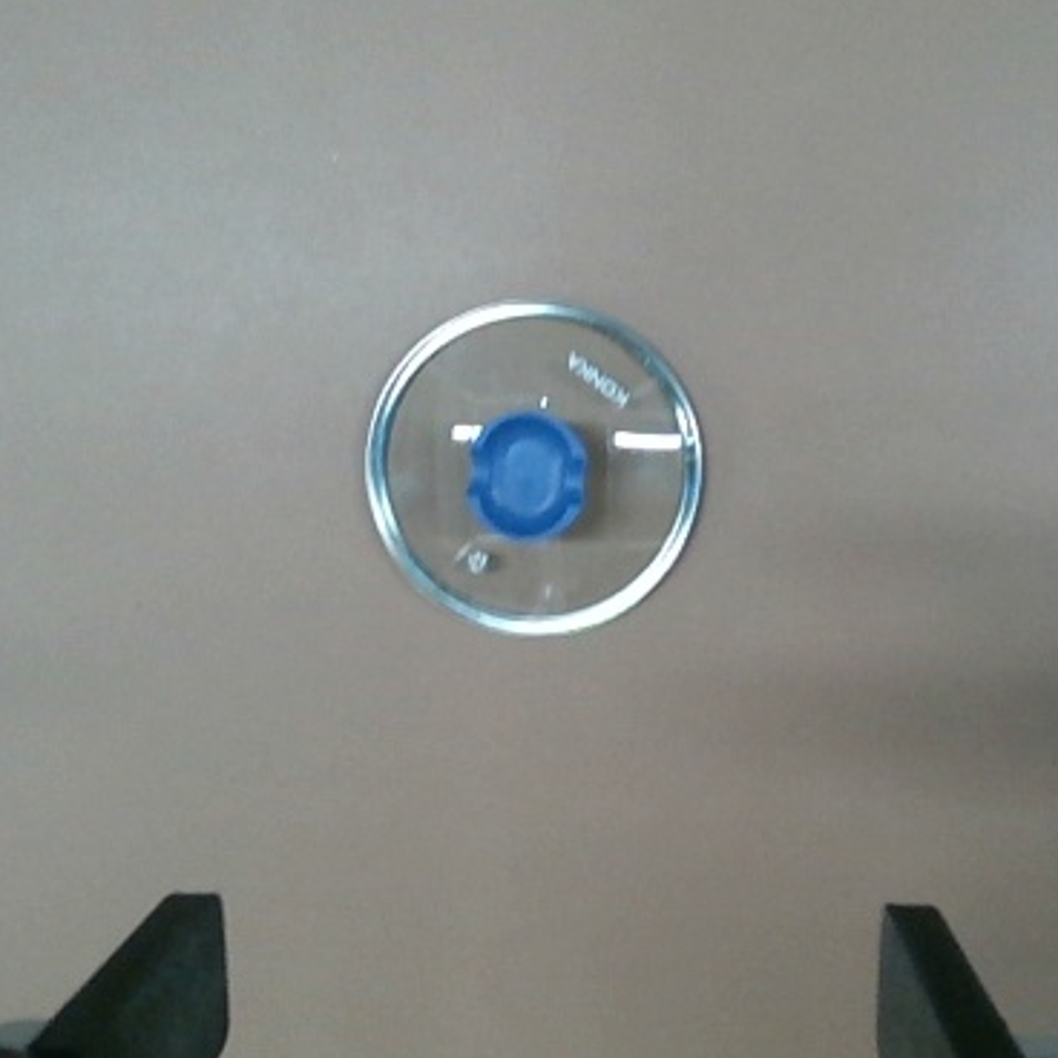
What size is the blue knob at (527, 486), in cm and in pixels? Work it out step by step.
Physical span: about 6.0 cm
Opposite edges: (527, 412), (527, 539)
Apparent span = 539 - 412 = 127 px
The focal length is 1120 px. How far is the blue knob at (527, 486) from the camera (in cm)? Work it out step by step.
Depth = focal length * physical span / apparent span = 1120 * 6.0 / 127 = 52.9 cm
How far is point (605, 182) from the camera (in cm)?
55.9
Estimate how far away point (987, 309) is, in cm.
56.6
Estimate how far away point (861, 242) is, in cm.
56.2
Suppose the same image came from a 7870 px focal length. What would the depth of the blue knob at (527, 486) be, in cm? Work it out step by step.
Depth = focal length * physical span / apparent span = 7870 * 6.0 / 127 = 371.8 cm
